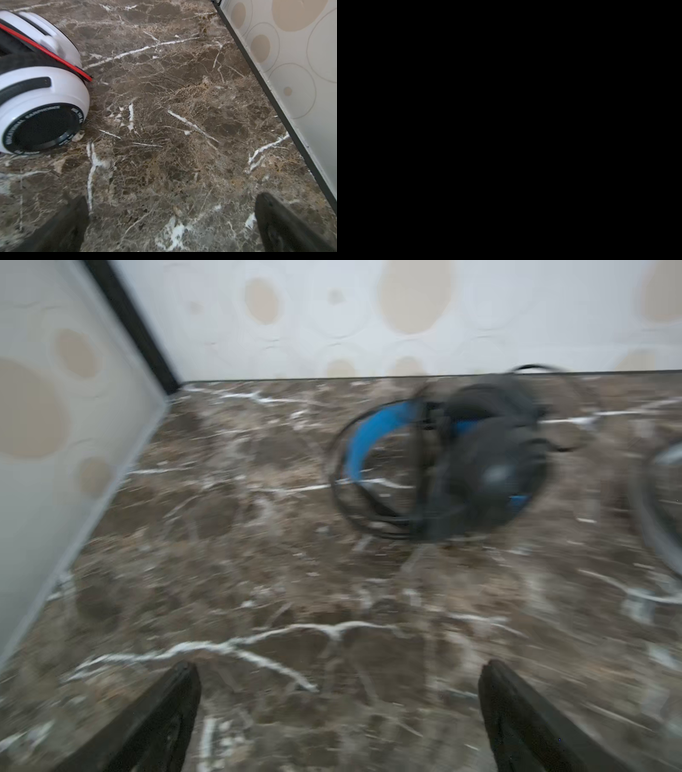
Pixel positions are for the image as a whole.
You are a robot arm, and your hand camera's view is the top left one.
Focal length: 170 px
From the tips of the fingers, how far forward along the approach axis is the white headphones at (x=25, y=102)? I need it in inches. 2.6
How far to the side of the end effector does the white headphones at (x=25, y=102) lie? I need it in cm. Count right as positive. -11.9
